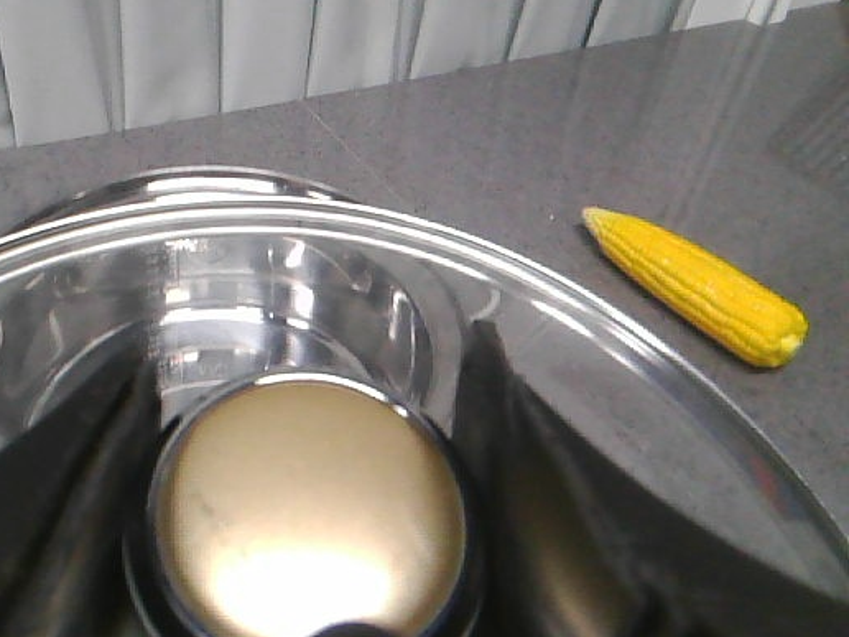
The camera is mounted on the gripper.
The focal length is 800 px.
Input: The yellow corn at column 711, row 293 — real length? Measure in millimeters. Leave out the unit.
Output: 180
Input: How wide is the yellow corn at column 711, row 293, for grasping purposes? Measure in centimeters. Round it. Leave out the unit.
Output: 5
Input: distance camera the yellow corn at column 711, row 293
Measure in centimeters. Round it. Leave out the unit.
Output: 56
